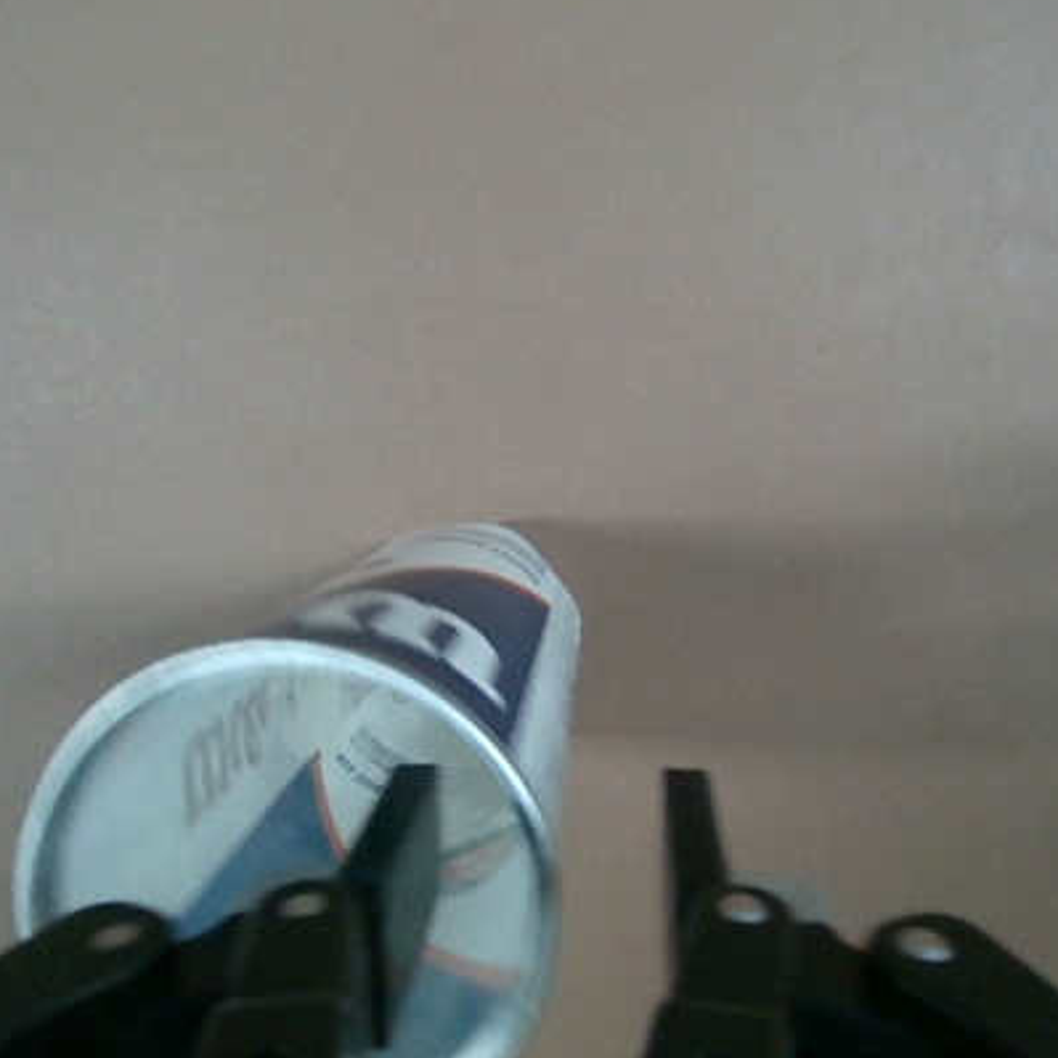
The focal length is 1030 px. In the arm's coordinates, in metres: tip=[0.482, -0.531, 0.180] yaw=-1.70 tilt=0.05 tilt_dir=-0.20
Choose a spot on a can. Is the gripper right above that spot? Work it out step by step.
Can: at (218, 778)
Where the gripper would land: (548, 866)
Error right in the image ~ -0.063 m
Error up in the image ~ 0.006 m
Image right, in the arm's axes = (cos(yaw), sin(yaw)) = (cos(-1.70), sin(-1.70)) = (-0.129, -0.992)
Image up, in the arm's axes = (-sin(yaw), cos(yaw)) = (0.992, -0.129)
Move = error right * image right + error up * image up = -0.063 * (-0.129, -0.992) + 0.006 * (0.992, -0.129) = (0.014, 0.062) m
New position = tip + move = (0.482, -0.531) + (0.014, 0.062) = (0.496, -0.469) m
Distance to move = sqrt(0.014**2 + 0.062**2) = 0.064 m
Lined up (within 0.02 m)? 0.064 >= 0.02, so no
